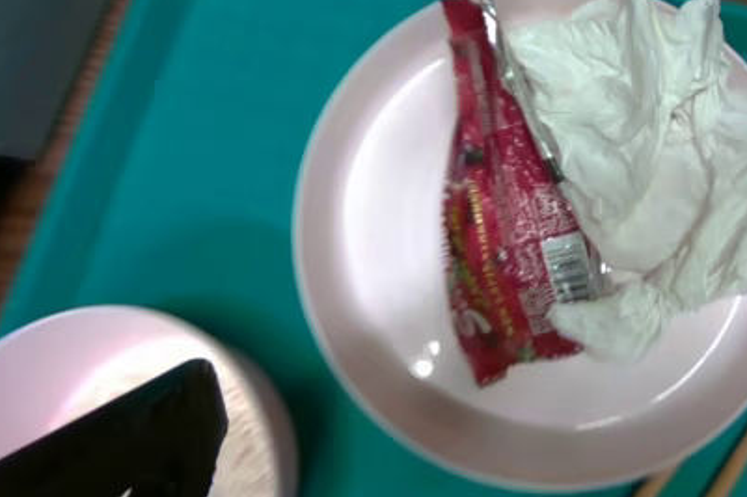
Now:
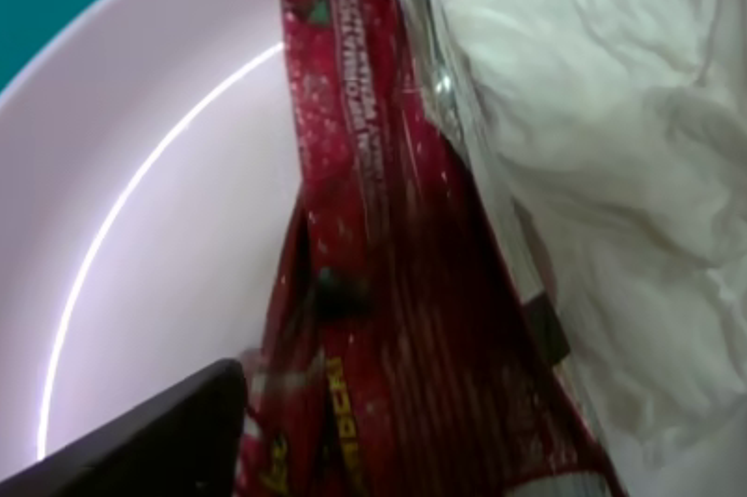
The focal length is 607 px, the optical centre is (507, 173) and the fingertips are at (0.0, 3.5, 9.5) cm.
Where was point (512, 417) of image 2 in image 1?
[543, 210]
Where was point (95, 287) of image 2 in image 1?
[371, 154]
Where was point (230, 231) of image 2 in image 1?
[428, 130]
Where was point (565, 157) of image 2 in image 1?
[564, 105]
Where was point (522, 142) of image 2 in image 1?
[546, 100]
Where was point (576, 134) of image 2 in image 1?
[569, 96]
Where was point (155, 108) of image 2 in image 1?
[396, 82]
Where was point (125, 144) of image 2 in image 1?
[384, 95]
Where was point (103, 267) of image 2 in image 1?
[373, 145]
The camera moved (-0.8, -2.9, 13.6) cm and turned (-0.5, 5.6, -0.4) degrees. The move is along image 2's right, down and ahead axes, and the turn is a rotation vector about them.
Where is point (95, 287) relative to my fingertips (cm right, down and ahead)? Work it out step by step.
In image 1: (371, 154)
Lens distortion: small
With the camera's turn undone = (371, 154) rotated by (0.5, -5.6, 0.4) degrees = (307, 147)
Parallax in x = 307 − 95 = 212 px
Pixels from centre = 307 − 507 = -200 px
Depth = (focal length × move right − pixels from centre × move ahead) / parallax = (607 × (-0.8) − (-200) × 13.6) / 212 = (-485.6 − (-2720)) / 212 = 2234.4 / 212 = 10.5 cm
Right of the camera = (x − centre x) × depth / focal length = (95 − 507) × 10.5 / 607 = -7.1 cm
Down from the camera = (y − centre y) × depth / focal length = (287 − 173) × 10.5 / 607 = 2.0 cm
Offset = (right, down, depth) − fingertips = (-7.1, 2.0, 10.5) − (0.0, 3.5, 9.5) = (-7.1, -1.5, 1.0) cm
Between the fingers? no
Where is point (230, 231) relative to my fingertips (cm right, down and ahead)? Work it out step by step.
In image 1: (428, 130)
Lens distortion: small
With the camera's turn undone = (428, 130) rotated by (0.5, -5.6, 0.4) degrees = (367, 123)
Parallax in x = 367 − 230 = 137 px
Pixels from centre = 367 − 507 = -140 px
Depth = (focal length × move right − pixels from centre × move ahead) / parallax = (607 × (-0.8) − (-140) × 13.6) / 137 = (-485.6 − (-1904)) / 137 = 1418.4 / 137 = 10.4 cm
Right of the camera = (x − centre x) × depth / focal length = (230 − 507) × 10.4 / 607 = -4.7 cm
Down from the camera = (y − centre y) × depth / focal length = (231 − 173) × 10.4 / 607 = 1.0 cm
Offset = (right, down, depth) − fingertips = (-4.7, 1.0, 10.4) − (0.0, 3.5, 9.5) = (-4.7, -2.5, 0.9) cm
Between the fingers? no
